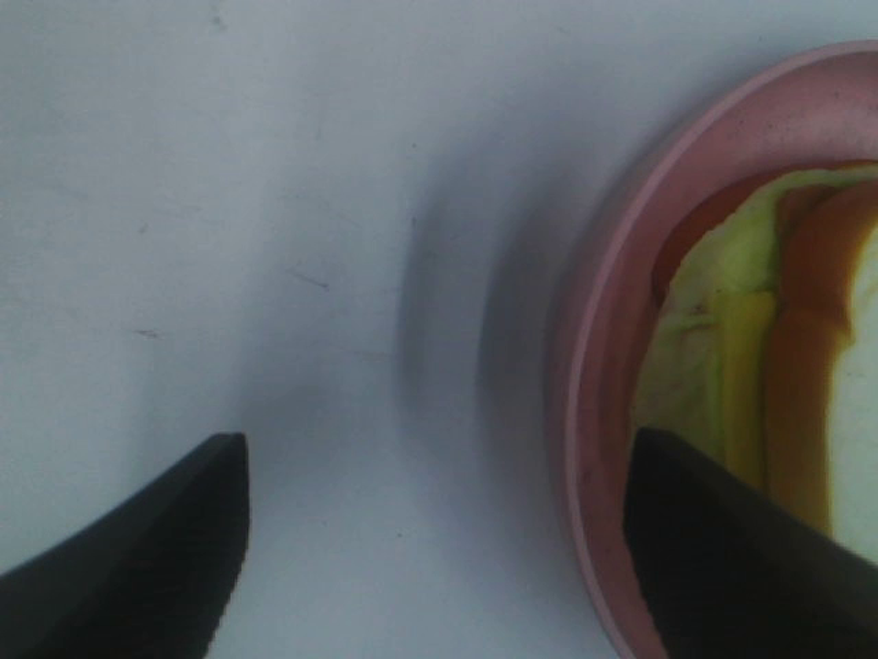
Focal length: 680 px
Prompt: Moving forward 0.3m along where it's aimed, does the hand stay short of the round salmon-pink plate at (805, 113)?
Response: nope

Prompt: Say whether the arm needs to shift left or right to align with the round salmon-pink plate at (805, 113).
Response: right

